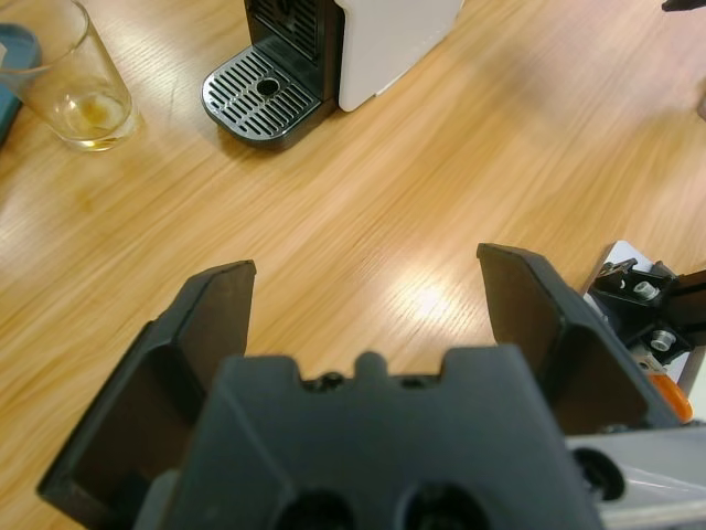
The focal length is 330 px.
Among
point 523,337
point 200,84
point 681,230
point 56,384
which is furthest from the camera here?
point 681,230

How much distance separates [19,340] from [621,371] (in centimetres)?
33.6

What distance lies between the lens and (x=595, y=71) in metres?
0.386

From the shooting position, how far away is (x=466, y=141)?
32.9cm

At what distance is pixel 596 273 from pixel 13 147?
1.721 ft

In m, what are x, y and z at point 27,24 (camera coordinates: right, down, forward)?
(-0.251, -0.196, 0.226)

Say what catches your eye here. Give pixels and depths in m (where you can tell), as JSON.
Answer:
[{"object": "glass", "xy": [73, 77]}, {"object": "drip tray", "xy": [258, 94], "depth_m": 0.277}]

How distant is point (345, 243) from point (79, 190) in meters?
0.217

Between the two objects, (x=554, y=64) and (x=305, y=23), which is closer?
(x=305, y=23)

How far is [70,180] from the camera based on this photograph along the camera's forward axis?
10.23 inches

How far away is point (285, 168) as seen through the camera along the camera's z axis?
0.292 metres

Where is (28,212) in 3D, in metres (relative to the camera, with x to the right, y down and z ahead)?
(-0.259, -0.057, 0.248)

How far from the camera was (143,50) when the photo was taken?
301mm

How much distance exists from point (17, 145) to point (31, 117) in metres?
0.028

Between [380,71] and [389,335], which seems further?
[380,71]

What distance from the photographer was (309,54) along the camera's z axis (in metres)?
0.252

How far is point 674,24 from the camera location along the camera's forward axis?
1.465 ft

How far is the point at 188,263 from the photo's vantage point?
258 millimetres
